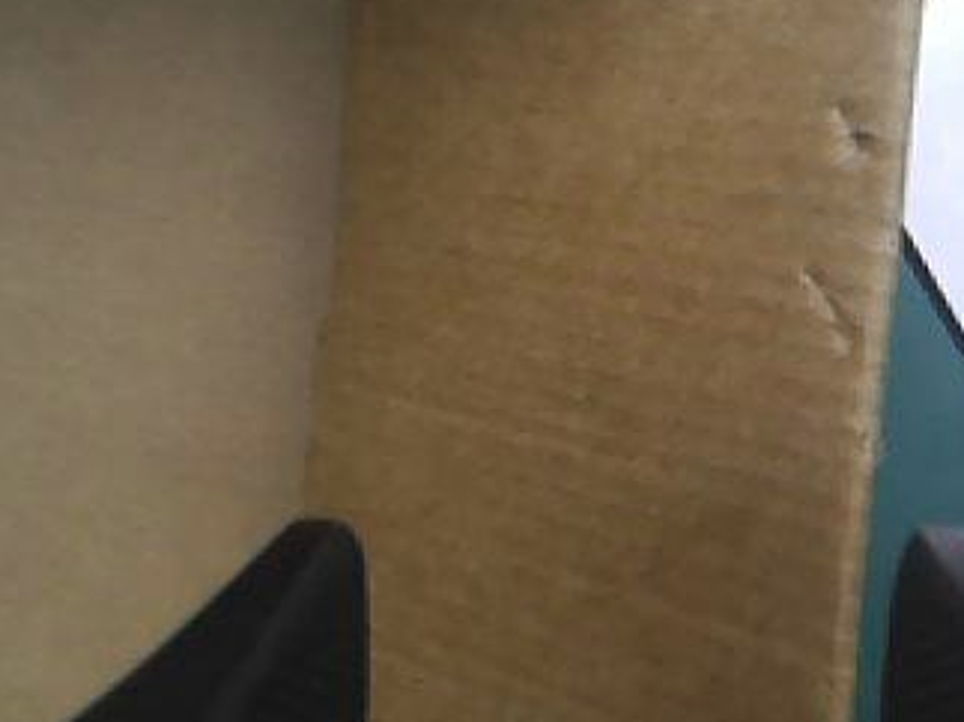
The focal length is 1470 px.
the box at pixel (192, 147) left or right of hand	left
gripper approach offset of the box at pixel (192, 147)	16.3 cm
